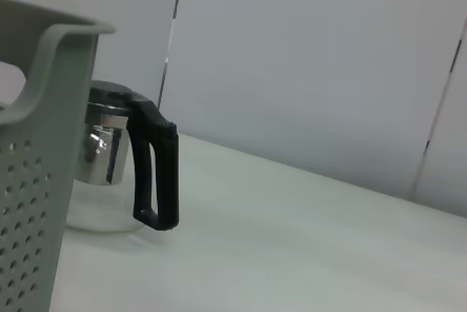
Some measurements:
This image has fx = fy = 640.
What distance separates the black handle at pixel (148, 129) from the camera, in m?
0.519 m.

